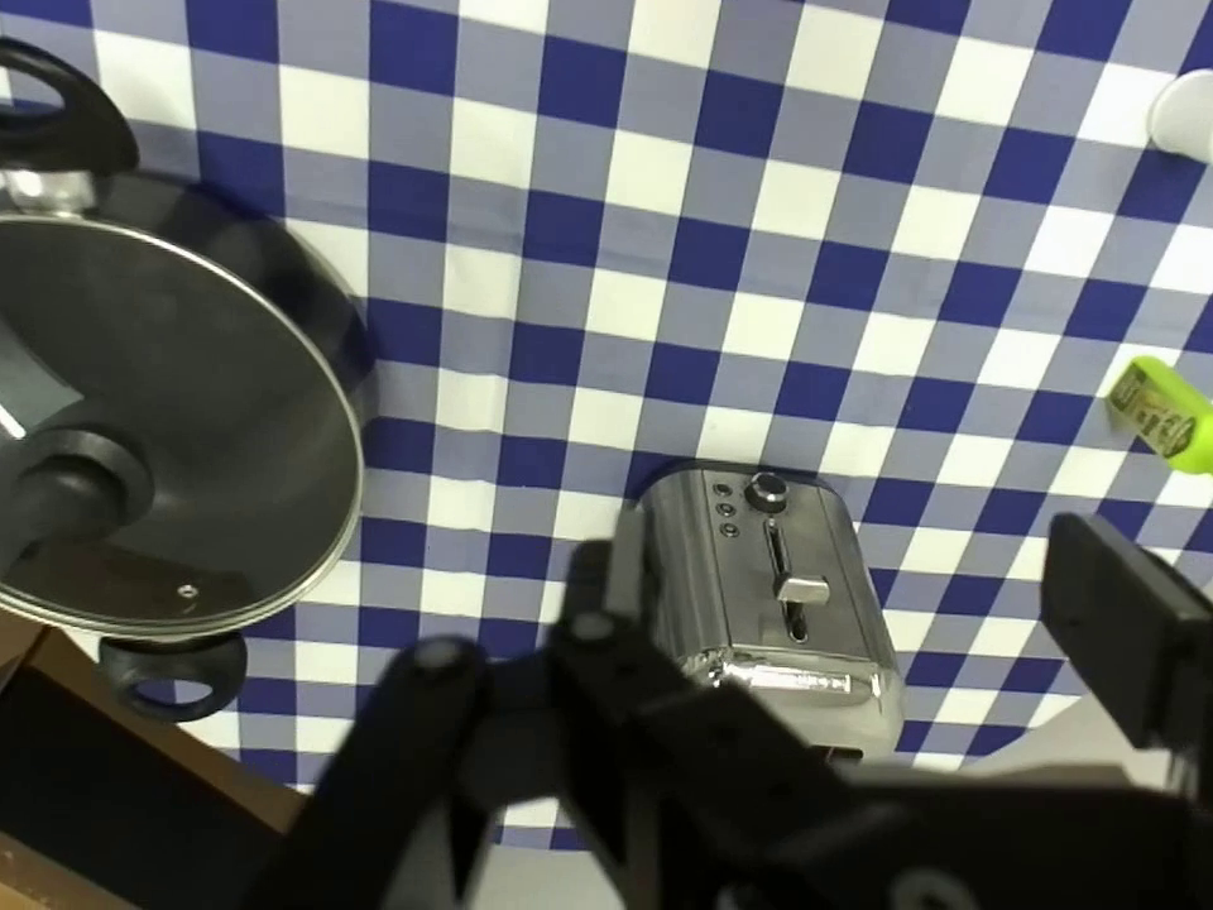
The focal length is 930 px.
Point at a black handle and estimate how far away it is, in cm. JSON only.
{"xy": [202, 661], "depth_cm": 57.6}
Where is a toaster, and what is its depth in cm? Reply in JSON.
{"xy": [763, 608], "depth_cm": 51.0}
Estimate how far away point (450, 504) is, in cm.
63.0
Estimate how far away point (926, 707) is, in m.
0.774
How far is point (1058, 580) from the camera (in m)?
0.162
